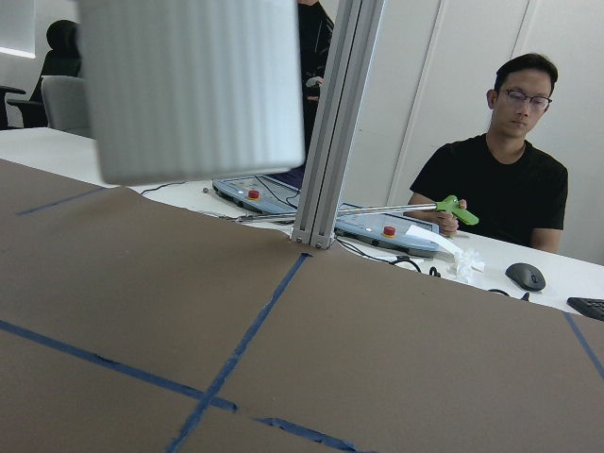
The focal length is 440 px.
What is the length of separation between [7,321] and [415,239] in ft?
2.84

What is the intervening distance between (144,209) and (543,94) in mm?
1243

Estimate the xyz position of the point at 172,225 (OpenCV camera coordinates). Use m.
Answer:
(-0.207, 0.000, 0.691)

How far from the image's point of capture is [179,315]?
46.5 cm

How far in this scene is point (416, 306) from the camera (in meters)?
0.59

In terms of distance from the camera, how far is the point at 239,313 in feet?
1.61

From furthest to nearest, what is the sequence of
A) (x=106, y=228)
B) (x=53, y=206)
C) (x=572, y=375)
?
(x=53, y=206) > (x=106, y=228) > (x=572, y=375)

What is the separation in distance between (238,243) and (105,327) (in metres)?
0.28

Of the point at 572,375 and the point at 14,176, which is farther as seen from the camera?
the point at 14,176

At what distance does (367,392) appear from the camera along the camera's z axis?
405 mm

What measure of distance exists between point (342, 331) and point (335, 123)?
0.30 m

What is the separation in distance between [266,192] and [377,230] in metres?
0.34

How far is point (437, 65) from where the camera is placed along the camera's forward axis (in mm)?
2313

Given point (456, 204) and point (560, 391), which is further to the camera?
point (456, 204)

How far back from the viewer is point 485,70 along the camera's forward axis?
7.467ft

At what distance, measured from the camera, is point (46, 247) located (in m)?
0.55

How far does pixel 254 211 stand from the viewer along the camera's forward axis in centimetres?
110.9

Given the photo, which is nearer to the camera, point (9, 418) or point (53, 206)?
point (9, 418)

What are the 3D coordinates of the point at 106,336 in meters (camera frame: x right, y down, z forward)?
(-0.185, 0.105, 0.410)

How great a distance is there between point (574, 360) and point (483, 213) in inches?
39.60

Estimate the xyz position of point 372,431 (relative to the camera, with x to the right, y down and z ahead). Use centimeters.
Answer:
(5.7, 17.1, 36.1)

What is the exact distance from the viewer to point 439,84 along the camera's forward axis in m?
2.34

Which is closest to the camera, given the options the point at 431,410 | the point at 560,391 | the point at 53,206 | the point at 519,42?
the point at 431,410
